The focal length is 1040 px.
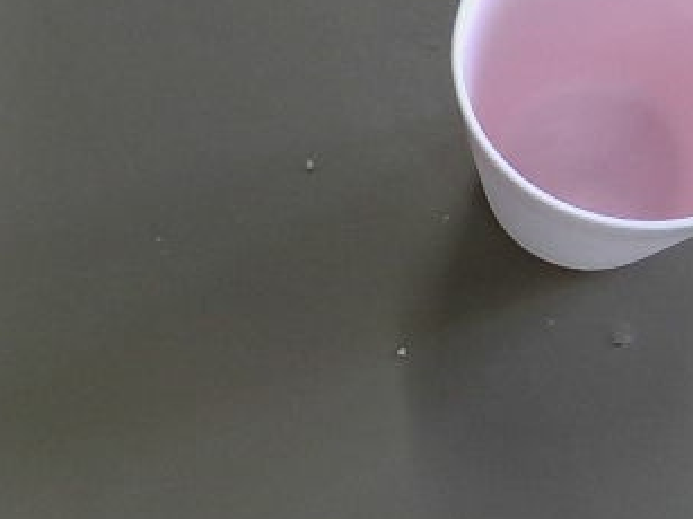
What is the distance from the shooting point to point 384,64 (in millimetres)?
312

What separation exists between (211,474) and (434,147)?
0.11m

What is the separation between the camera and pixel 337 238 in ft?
0.99

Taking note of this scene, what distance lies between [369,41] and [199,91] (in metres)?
0.05

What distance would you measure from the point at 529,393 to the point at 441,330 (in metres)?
0.03

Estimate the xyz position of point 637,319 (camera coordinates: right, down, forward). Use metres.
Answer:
(0.078, 0.017, 0.288)

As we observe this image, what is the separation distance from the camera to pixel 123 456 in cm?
29.1

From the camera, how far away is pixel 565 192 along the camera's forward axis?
298 millimetres

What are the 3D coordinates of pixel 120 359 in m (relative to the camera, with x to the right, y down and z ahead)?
(-0.065, 0.029, 0.298)

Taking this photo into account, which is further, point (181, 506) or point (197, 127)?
point (197, 127)

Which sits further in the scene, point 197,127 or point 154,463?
point 197,127

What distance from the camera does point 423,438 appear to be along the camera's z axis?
0.28m

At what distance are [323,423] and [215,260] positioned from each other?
0.187ft

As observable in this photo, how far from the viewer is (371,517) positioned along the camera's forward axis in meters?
0.28

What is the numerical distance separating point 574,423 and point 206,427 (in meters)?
0.10

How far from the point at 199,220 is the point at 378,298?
0.06m

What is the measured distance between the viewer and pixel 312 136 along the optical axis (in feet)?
1.01

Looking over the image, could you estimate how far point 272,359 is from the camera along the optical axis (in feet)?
0.96

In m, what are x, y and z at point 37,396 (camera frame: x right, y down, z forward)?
(-0.090, 0.040, 0.298)

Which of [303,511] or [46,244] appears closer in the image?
[303,511]

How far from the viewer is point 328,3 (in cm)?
31.8
